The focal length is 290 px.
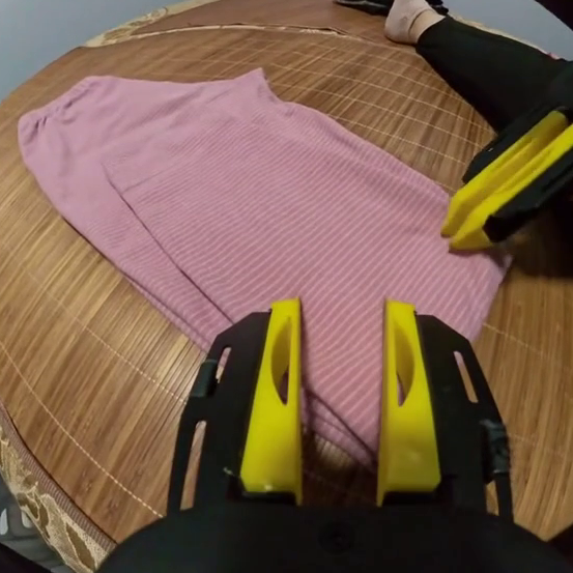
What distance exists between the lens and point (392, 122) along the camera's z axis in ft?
1.044

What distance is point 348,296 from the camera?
18.9 centimetres

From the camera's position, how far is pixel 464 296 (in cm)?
18.3

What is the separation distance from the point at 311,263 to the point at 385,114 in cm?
26.3

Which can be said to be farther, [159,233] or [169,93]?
[169,93]

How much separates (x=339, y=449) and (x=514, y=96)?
0.472 m

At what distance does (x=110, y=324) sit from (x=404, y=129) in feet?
1.207

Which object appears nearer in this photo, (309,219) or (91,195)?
(309,219)

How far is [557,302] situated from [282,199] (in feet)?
0.862

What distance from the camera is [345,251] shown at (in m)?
0.208

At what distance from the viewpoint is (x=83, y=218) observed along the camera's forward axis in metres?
0.252

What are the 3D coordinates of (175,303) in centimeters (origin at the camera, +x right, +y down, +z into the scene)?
(-7.6, 1.0, 19.5)

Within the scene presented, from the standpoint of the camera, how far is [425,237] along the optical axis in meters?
0.211

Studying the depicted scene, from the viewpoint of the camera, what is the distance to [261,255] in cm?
21.0

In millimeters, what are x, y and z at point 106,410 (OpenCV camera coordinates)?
(-127, 81, 172)

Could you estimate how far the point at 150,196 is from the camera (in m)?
0.243

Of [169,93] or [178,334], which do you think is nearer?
[178,334]

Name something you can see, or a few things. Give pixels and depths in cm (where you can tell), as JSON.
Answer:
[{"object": "pink pants", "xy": [249, 197], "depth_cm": 23.7}, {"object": "woven bamboo mat", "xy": [41, 321]}]
